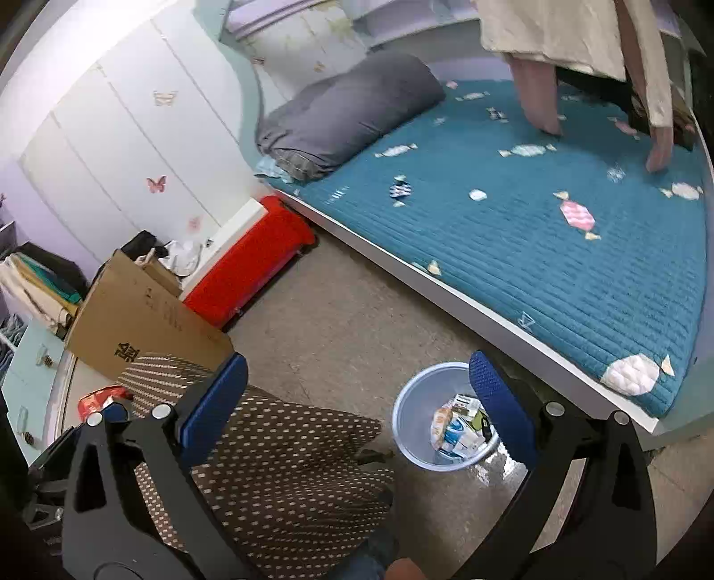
- The teal bed @ (x=535, y=249) is how far from the pale blue bin @ (x=413, y=412)? Roughly is fine. Write numbers in words.
- nineteen inches
- Compute the depth of the pale blue bin @ (x=413, y=412) in camera coordinates. Roughly is fine. Write numbers in words.
- twenty-five inches
- is the spot at pixel (x=204, y=259) more distant from the lens than the teal bed @ (x=535, y=249)
Write 1 for yes and 0 for no.
- 1
